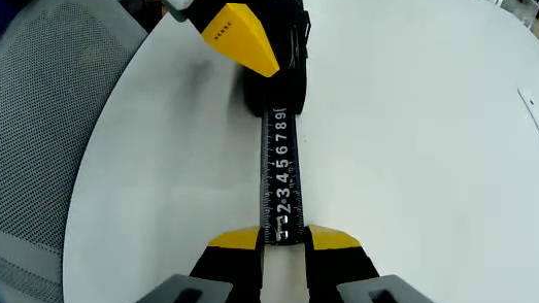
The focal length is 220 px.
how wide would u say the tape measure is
Roughly 2.3 cm.
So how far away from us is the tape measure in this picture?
It's roughly 11.4 cm from the lens.
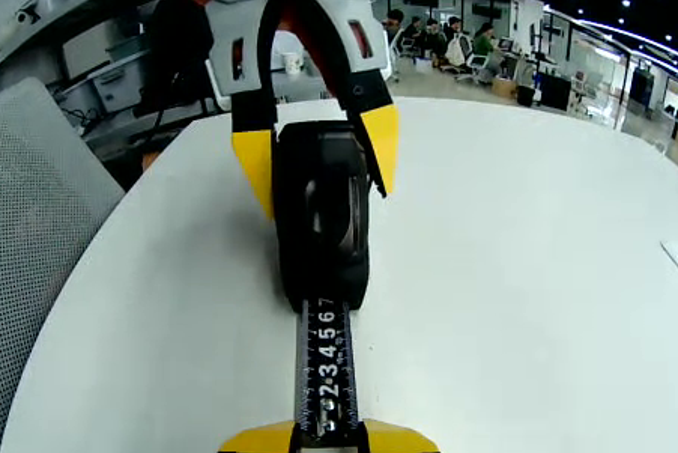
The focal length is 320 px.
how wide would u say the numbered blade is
Roughly 2.3 cm.
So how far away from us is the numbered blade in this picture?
It's roughly 13.1 cm from the lens.
